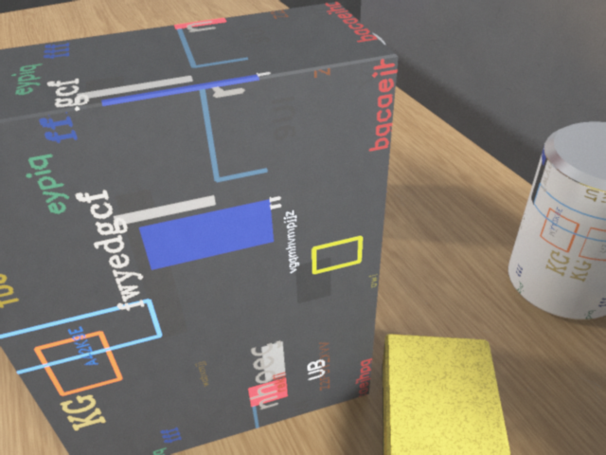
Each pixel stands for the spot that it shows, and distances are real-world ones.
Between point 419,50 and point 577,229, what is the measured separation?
2.463 feet

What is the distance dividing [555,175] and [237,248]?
0.651ft

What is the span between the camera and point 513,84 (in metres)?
0.807

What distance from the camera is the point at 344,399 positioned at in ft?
1.044

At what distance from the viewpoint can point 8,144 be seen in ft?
0.544

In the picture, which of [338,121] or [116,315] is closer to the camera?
[338,121]

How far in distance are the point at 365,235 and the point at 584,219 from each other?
0.492 ft

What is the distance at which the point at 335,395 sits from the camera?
0.313 metres

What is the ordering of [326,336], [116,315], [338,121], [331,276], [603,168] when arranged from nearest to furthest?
1. [338,121]
2. [116,315]
3. [331,276]
4. [326,336]
5. [603,168]

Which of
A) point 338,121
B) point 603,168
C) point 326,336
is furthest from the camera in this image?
point 603,168

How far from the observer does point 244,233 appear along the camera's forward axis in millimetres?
216

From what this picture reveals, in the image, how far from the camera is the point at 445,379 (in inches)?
11.64

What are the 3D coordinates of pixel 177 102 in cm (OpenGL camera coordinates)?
(-4.0, 4.0, -17.4)

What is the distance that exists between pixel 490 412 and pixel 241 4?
745 millimetres

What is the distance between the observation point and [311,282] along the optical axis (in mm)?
246

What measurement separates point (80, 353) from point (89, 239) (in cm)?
6.2

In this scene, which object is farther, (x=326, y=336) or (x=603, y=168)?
(x=603, y=168)

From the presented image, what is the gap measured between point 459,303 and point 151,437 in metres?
0.215

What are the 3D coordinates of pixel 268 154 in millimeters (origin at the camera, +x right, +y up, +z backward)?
(-12, 26, -197)

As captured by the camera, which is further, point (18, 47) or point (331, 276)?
point (331, 276)

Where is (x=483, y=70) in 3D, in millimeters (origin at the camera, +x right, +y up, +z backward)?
(283, 246, -857)

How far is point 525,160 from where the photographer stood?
832 mm

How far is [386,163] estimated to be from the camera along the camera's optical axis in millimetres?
216
